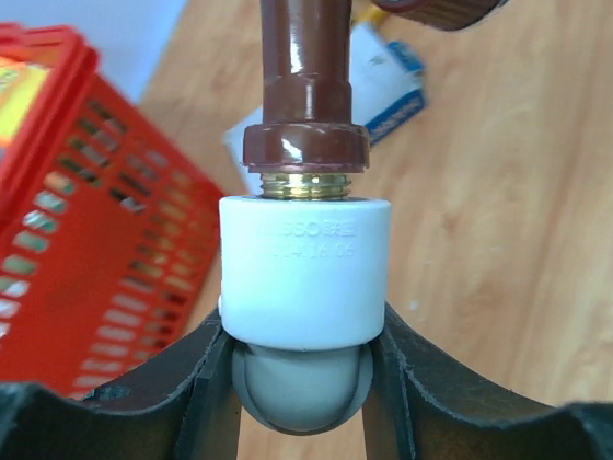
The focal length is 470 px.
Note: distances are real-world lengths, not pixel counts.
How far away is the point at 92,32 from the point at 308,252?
2.279 ft

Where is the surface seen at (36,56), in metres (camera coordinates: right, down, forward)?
(-0.211, -0.135, 0.371)

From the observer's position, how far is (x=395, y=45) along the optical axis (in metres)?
0.47

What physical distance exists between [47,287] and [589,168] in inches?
16.46

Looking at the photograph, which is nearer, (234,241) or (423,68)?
(234,241)

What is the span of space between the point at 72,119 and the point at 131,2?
0.46 metres

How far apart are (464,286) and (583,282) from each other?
8.3 cm

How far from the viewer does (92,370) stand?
401 millimetres

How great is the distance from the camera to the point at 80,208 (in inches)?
14.01

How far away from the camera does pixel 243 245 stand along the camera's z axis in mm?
97

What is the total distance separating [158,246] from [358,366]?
359 mm

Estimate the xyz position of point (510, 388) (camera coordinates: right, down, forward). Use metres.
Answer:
(0.145, 0.113, 0.331)

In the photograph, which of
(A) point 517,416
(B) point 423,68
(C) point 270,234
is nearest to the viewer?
(A) point 517,416

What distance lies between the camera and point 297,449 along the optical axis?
38.9 centimetres

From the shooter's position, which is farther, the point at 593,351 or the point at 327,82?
the point at 593,351

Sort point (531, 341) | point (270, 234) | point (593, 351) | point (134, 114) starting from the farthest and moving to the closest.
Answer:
point (134, 114) > point (531, 341) > point (593, 351) > point (270, 234)

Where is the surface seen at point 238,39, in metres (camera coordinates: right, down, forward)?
(-0.091, -0.252, 0.634)

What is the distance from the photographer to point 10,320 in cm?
32.8

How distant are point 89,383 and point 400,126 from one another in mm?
365

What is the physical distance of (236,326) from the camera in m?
0.10

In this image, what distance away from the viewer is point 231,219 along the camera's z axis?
9.8cm

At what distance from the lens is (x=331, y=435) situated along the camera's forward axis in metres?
0.38

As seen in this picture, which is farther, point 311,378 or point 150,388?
point 311,378
